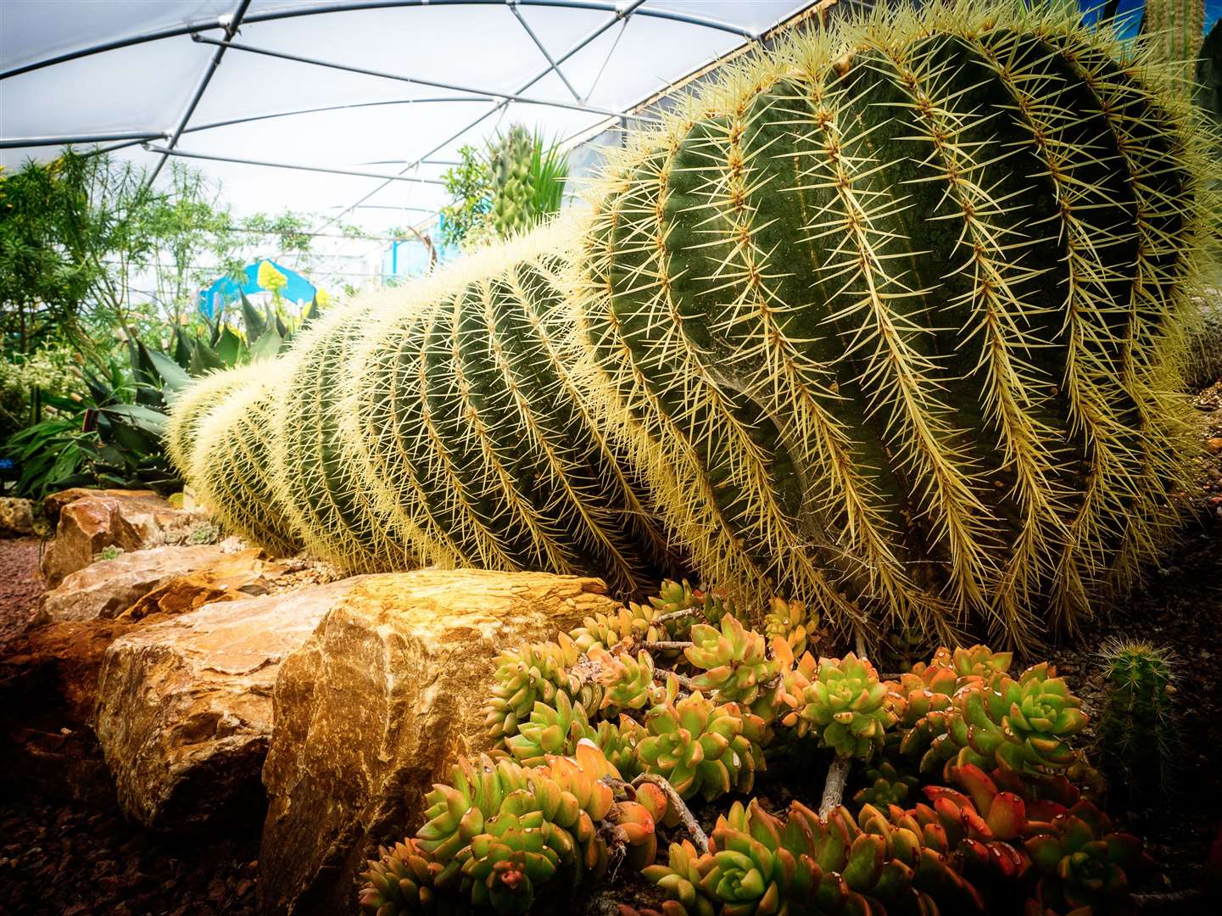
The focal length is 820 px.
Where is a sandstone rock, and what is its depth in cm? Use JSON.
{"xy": [388, 714], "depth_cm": 62.8}
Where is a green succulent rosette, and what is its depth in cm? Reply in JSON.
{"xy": [1011, 724], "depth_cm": 46.1}
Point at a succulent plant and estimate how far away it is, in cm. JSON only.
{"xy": [511, 836], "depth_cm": 42.7}
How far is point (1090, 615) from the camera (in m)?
0.63
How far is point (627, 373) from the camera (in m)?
0.69
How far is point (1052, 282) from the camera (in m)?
0.56
